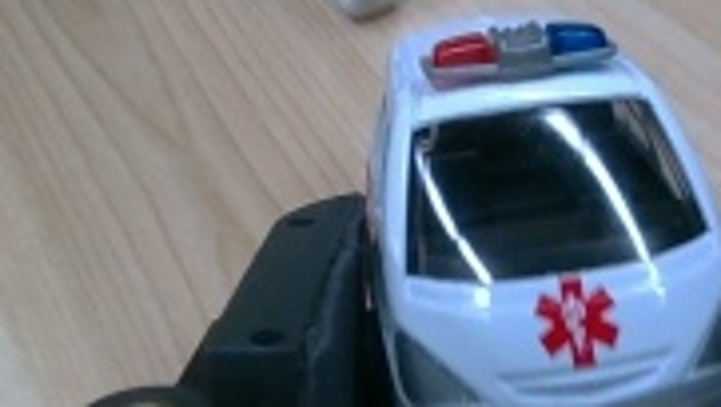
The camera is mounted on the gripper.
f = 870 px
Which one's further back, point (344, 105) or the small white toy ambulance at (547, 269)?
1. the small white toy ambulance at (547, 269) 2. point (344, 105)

2.

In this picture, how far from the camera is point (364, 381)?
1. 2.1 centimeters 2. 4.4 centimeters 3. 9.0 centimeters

3.

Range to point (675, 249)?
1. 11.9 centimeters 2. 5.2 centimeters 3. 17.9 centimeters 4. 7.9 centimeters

4.

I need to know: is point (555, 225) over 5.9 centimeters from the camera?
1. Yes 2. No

1.

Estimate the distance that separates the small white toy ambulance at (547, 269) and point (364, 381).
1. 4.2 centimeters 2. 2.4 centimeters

2.

